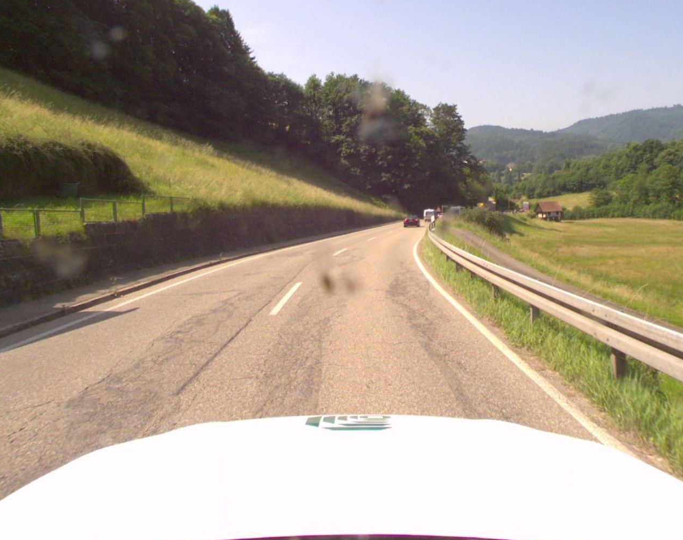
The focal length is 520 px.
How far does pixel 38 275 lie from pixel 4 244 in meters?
1.03

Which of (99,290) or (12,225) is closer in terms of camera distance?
(12,225)

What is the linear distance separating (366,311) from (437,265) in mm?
6216

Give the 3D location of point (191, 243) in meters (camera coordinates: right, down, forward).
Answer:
(-5.84, -1.08, 20.36)

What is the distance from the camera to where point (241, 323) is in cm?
790

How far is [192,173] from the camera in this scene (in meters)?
27.2

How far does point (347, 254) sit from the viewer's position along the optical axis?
2049cm

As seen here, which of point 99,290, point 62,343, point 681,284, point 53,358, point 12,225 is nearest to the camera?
point 53,358

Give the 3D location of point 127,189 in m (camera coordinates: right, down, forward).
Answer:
(-8.80, -3.32, 21.19)

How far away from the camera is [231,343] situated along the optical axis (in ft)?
21.9

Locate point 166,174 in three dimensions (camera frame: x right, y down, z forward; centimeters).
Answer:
(-862, -467, 2536)

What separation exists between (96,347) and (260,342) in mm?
2033

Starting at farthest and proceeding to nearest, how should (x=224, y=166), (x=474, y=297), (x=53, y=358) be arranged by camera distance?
(x=224, y=166), (x=474, y=297), (x=53, y=358)

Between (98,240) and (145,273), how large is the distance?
180cm

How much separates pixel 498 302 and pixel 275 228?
907 inches

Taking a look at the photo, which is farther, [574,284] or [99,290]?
[574,284]

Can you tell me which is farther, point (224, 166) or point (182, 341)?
point (224, 166)

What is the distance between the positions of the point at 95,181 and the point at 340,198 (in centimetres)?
3874

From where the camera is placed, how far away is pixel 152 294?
11.3 metres

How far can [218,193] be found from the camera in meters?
23.7

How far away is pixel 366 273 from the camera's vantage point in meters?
13.7

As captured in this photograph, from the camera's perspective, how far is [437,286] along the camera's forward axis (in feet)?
36.3

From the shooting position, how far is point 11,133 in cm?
1873
